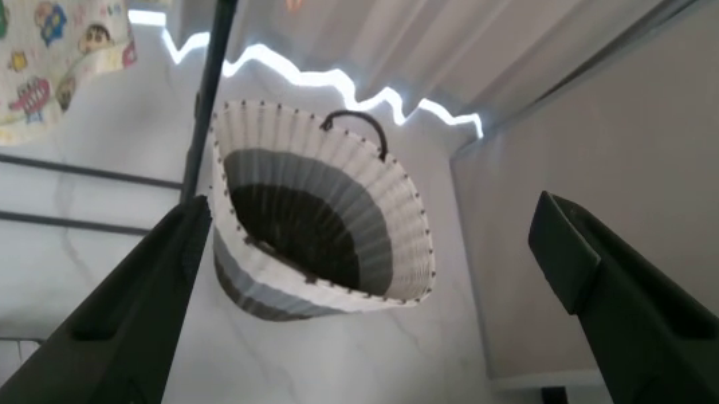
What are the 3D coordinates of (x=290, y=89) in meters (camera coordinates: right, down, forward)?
(-0.227, -0.367, 1.420)

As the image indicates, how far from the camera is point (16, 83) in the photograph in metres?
0.47

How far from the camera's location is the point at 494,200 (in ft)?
4.67

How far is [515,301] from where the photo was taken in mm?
1294

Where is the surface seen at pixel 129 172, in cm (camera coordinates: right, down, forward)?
(-59.2, -7.6, 108.8)

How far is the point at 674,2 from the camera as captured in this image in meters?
1.15

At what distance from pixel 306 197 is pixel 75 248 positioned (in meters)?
0.56

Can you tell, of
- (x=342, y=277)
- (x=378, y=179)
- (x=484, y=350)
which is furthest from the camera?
(x=484, y=350)

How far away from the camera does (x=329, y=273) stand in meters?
1.15

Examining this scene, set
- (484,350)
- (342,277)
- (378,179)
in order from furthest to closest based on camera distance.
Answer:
1. (484,350)
2. (342,277)
3. (378,179)

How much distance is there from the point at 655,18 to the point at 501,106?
0.53 meters

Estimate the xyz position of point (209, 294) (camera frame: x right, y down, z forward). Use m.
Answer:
(-0.375, 0.231, 1.063)

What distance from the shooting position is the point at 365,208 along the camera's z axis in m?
1.03

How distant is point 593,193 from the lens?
115.8 cm

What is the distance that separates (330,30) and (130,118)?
62.8 cm

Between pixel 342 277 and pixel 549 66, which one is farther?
pixel 549 66

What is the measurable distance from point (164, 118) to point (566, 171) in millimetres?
1124

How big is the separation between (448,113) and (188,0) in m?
0.97

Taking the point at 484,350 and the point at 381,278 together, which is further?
the point at 484,350

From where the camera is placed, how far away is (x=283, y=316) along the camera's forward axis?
1.02 metres

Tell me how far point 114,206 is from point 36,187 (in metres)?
0.17

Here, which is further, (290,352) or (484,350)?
(484,350)

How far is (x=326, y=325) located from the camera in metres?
1.16
